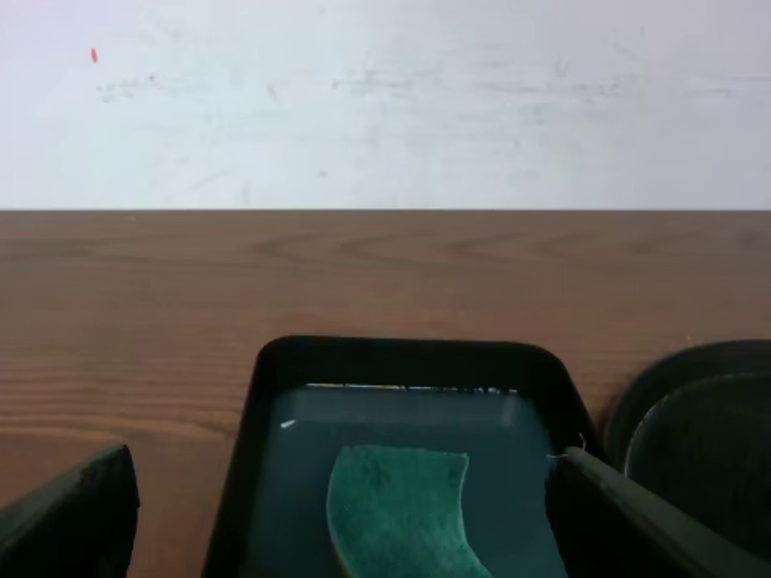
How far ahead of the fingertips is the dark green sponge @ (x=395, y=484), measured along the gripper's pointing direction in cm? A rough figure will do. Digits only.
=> 11
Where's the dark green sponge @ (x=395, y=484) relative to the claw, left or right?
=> right
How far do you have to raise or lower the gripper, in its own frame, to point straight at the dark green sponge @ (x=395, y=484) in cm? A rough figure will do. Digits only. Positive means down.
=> +12
